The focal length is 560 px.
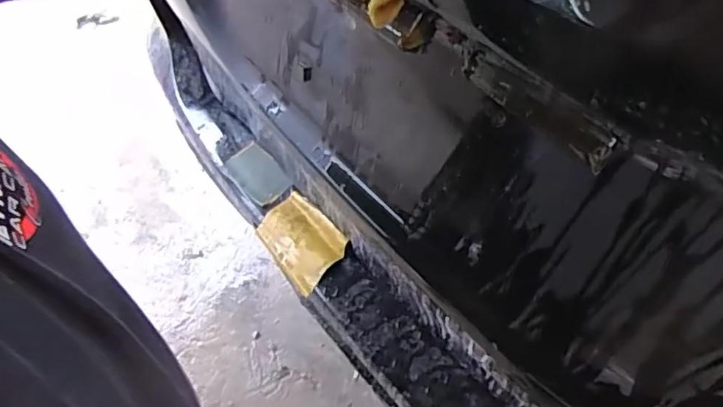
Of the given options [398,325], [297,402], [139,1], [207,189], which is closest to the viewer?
[398,325]

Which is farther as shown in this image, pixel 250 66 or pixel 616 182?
pixel 250 66

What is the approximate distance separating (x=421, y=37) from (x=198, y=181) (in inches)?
56.97

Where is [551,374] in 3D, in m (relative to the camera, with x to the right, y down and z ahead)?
(0.149, 0.134, 0.440)

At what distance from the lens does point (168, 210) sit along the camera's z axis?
166.3cm

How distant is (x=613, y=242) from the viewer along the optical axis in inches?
14.15

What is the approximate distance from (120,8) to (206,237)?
1066 mm

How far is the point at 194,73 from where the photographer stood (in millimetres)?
992

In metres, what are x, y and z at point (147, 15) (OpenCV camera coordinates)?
(-0.810, -0.712, 2.114)

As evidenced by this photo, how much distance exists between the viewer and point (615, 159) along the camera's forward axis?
1.083 ft

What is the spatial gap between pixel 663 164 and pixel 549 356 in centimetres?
19.0

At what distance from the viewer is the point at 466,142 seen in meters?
0.44

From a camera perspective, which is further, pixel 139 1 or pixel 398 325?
pixel 139 1

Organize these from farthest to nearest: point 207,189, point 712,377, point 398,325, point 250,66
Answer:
point 207,189
point 398,325
point 250,66
point 712,377

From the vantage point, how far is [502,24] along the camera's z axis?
303mm

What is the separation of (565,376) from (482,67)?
0.25 meters

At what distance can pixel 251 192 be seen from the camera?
0.86 m

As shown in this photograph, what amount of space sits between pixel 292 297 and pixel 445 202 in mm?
1072

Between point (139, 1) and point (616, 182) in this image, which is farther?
point (139, 1)

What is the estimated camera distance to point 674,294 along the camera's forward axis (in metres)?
0.34

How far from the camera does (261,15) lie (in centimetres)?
58.6

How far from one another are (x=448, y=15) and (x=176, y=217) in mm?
1451

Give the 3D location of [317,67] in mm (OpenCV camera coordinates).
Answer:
(-43, -133, 549)
